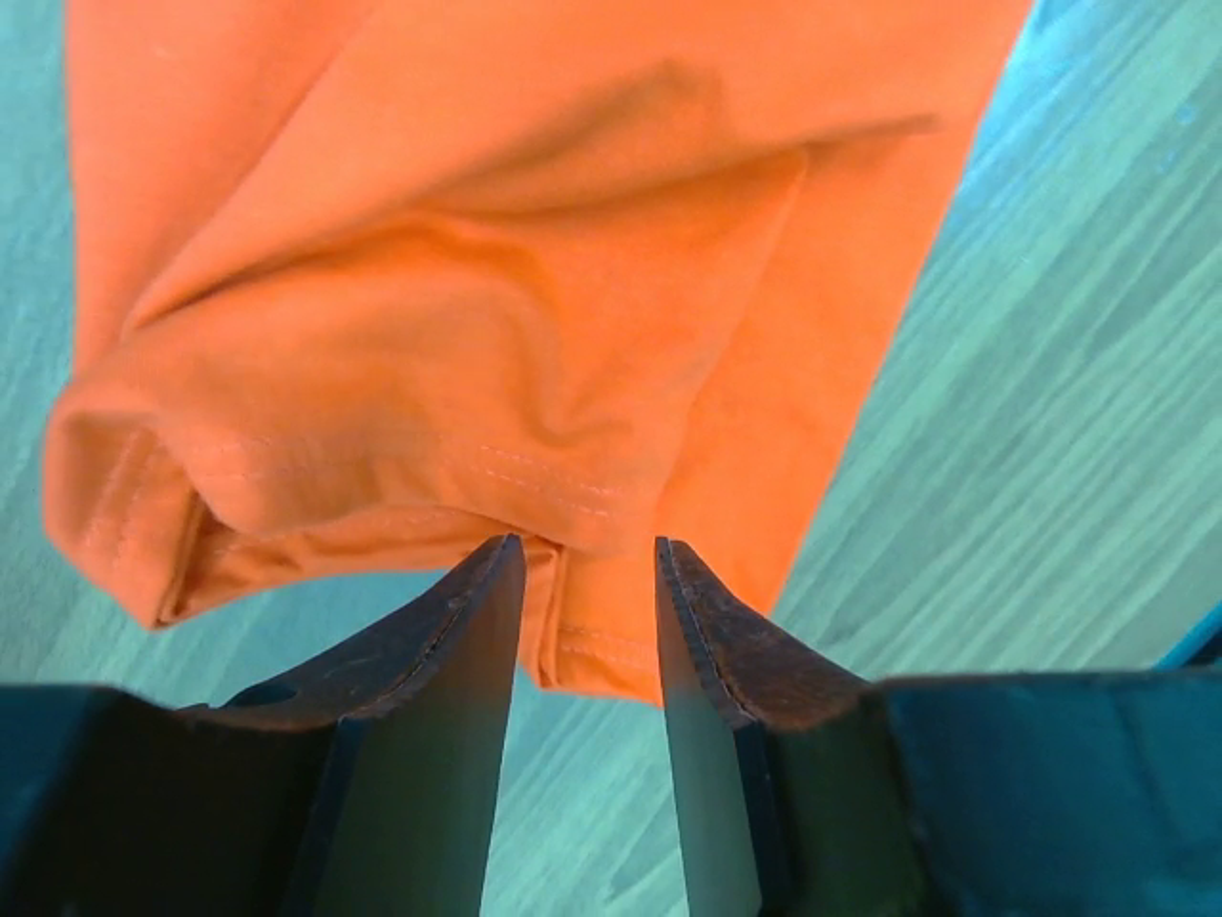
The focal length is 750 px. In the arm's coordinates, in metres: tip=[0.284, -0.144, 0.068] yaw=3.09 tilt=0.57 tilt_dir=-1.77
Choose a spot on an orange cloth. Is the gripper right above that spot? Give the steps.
Orange cloth: at (443, 276)
Going straight down, the gripper lands at: (578, 484)
Offset right in the picture ≈ -0.028 m
Offset up in the picture ≈ 0.052 m
Picture right, in the arm's axes = (cos(yaw), sin(yaw)) = (cos(3.09), sin(3.09)) = (-0.999, 0.052)
Picture up, in the arm's axes = (-sin(yaw), cos(yaw)) = (-0.052, -0.999)
Move = offset right * picture right + offset up * picture up = -0.028 * (-0.999, 0.052) + 0.052 * (-0.052, -0.999) = (0.025, -0.053) m
New position = tip + move = (0.284, -0.144) + (0.025, -0.053) = (0.309, -0.197) m
Distance to move = sqrt(0.025^2 + (-0.053)^2) = 0.059 m
Lined up (within 0.02 m)? 0.059 >= 0.02, so no
